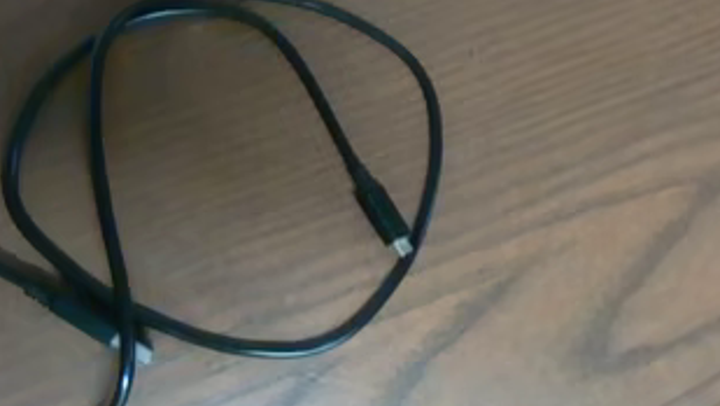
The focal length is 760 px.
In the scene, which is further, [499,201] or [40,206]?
[499,201]

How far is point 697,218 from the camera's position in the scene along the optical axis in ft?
1.023

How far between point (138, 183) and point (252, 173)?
3.7 cm

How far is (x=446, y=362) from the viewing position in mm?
284

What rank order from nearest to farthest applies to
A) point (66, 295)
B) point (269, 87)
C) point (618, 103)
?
point (66, 295)
point (269, 87)
point (618, 103)

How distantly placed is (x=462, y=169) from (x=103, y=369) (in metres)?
0.144

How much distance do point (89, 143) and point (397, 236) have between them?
0.351ft

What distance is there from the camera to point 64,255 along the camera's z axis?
26.7 centimetres

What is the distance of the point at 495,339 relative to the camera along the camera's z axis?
288mm

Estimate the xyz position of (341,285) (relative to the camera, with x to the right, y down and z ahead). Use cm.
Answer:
(-0.6, 3.0, 28.1)

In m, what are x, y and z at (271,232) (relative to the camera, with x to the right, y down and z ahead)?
(-0.030, 0.011, 0.280)

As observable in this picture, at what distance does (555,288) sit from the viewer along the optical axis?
296mm

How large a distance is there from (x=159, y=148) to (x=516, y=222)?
132 mm

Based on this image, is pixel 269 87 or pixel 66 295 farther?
pixel 269 87

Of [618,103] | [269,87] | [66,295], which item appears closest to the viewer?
[66,295]

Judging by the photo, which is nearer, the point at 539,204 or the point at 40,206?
the point at 40,206

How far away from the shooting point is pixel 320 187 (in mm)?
286

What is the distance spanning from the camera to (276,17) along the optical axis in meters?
0.292

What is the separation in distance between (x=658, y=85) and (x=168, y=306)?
0.217 metres

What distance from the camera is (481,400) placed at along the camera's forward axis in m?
0.284

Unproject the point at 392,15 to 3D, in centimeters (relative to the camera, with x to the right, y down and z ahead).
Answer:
(1.4, -7.2, 30.0)

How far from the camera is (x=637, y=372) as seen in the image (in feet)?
0.974

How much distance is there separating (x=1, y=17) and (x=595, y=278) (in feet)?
0.753
